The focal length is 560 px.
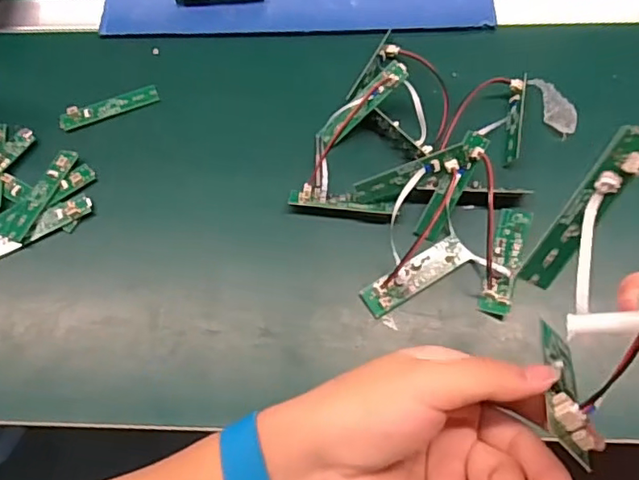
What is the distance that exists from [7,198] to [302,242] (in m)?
0.238

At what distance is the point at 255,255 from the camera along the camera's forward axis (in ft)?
1.395

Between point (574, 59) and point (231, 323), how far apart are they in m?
0.372

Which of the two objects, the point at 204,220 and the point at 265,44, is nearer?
the point at 204,220

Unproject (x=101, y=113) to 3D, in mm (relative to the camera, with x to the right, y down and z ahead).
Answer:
(-188, -109, 466)

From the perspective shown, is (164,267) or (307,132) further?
(307,132)

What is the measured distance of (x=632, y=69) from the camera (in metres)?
0.485

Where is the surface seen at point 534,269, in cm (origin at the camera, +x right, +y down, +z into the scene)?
(10.5, 1.4, 27.7)

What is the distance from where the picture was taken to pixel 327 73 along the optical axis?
19.33 inches

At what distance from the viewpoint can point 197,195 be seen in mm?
451

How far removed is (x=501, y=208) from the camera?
16.82 inches

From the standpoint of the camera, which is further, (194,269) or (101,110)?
(101,110)

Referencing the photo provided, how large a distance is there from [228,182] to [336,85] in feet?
0.429

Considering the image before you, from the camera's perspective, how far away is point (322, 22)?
50.3 centimetres

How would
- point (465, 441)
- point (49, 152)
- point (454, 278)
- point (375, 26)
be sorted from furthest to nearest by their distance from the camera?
point (375, 26) → point (49, 152) → point (454, 278) → point (465, 441)

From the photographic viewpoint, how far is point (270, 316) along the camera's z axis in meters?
0.399

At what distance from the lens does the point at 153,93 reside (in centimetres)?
47.9

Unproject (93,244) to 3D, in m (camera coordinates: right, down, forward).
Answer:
(-0.175, 0.004, 0.422)

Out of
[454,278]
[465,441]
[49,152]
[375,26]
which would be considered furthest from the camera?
[375,26]

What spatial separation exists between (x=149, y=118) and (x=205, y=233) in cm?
11.9

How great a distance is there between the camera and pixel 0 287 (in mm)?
408

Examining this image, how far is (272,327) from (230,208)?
0.109 metres
